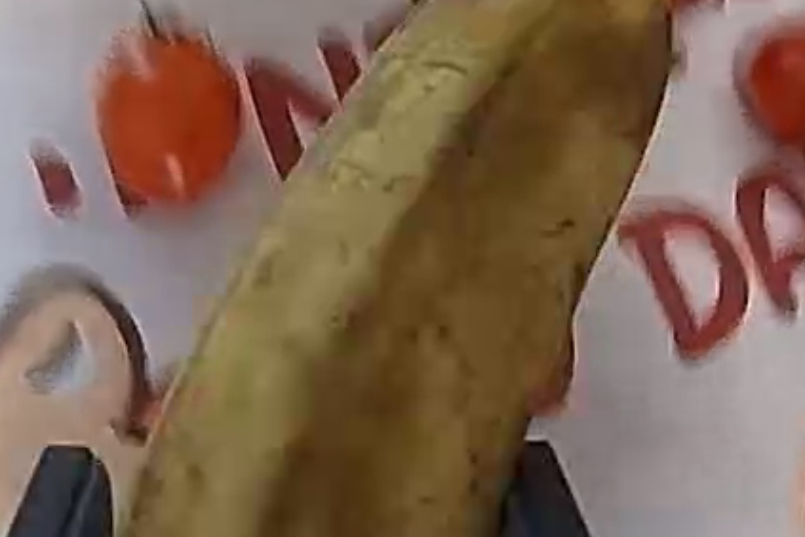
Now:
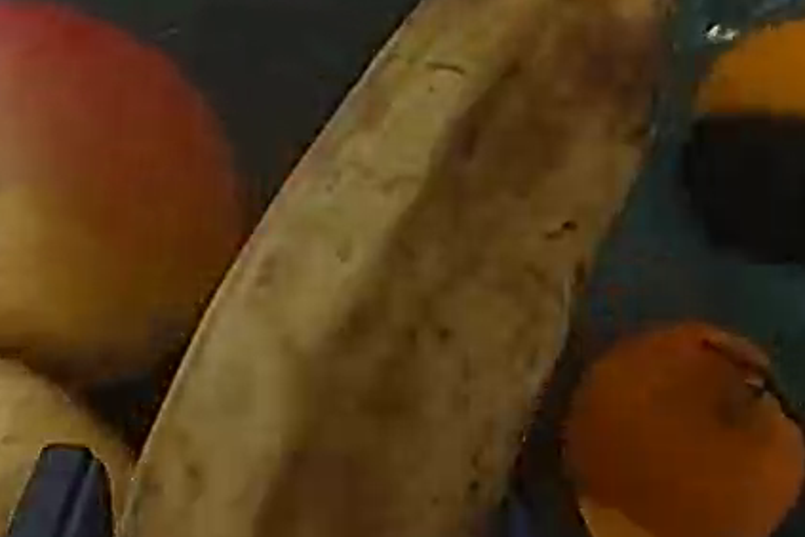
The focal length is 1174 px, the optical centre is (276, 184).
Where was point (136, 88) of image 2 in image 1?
out of view
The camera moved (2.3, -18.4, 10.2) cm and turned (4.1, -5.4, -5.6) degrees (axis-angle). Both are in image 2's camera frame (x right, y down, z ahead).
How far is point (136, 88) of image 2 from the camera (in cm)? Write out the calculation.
In image 1: out of view, so can't triangulate
Depth ≈ 16.9 cm
